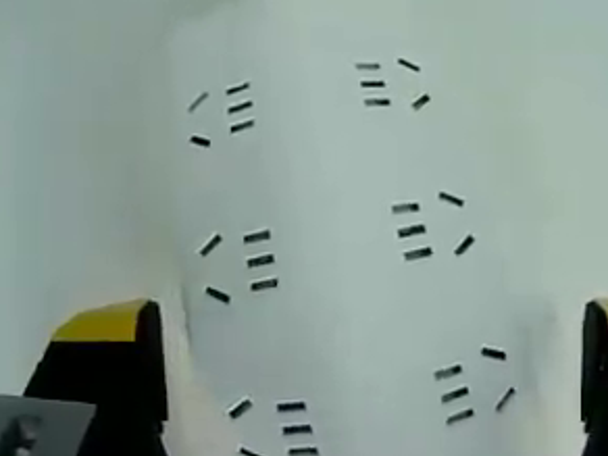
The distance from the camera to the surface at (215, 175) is 12.4 centimeters.
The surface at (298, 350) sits 10.8 centimeters from the camera.
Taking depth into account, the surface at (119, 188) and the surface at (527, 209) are 14.6 centimeters apart.
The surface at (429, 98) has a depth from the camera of 12.5 centimeters.
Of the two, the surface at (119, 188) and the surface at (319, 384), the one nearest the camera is the surface at (319, 384).
